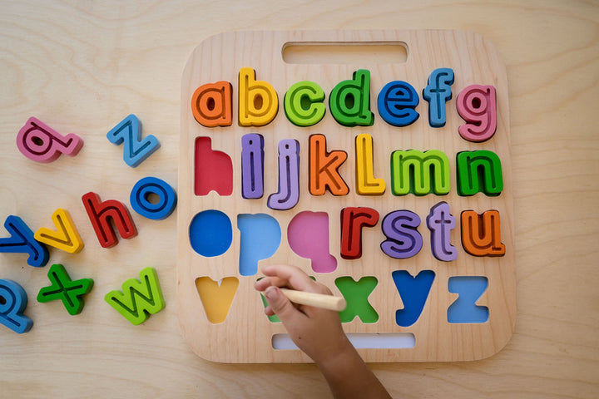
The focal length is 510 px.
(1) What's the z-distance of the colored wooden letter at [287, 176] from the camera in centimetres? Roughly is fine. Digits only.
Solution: 46
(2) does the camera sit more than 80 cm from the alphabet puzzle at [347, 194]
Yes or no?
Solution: no
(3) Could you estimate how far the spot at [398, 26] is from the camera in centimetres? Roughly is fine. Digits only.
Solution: 50
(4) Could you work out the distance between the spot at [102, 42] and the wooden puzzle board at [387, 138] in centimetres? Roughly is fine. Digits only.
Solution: 30
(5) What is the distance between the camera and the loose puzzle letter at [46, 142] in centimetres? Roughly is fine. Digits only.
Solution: 49
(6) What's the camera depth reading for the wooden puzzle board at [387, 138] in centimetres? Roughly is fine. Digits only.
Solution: 47
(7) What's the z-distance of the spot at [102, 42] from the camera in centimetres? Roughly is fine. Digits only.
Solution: 51
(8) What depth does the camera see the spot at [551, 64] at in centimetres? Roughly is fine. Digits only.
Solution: 50
